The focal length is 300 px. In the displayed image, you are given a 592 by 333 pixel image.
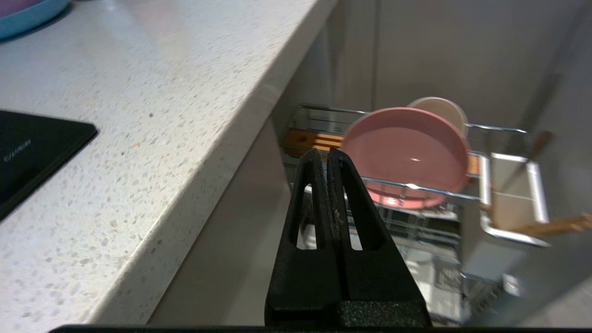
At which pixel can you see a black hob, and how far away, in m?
(32, 152), 0.207 m

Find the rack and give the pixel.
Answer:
(495, 128)

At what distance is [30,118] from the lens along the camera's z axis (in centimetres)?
23.9

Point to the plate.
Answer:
(407, 155)
